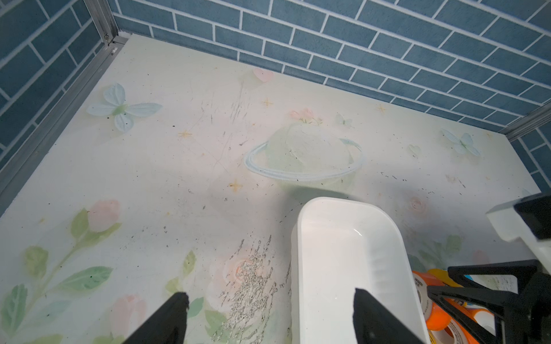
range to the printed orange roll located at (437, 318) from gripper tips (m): 0.294
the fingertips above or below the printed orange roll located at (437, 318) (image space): above
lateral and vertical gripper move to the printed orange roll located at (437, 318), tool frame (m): right: 0.220 / down: 0.174
